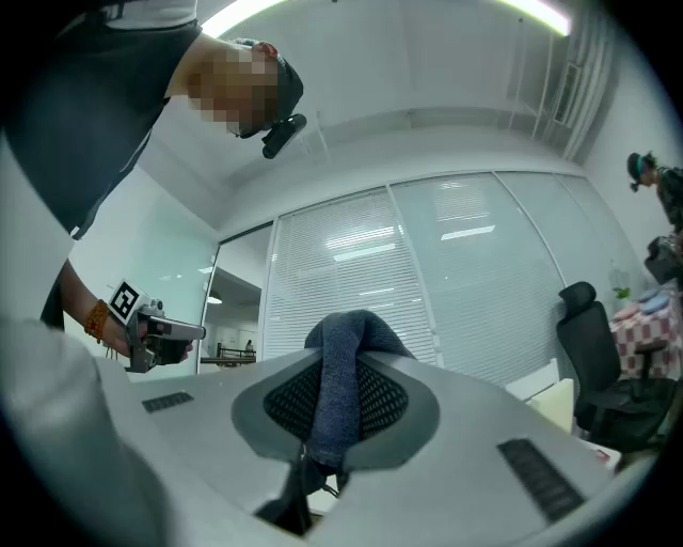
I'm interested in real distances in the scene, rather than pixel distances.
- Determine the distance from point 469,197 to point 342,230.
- 105.2 centimetres
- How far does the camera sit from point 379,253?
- 104.2 centimetres
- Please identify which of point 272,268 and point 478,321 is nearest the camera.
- Point 478,321
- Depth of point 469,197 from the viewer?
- 99.5 centimetres
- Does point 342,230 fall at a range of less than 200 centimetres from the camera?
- Yes
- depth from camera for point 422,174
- 120.4 centimetres
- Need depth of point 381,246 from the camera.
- 105.9 centimetres
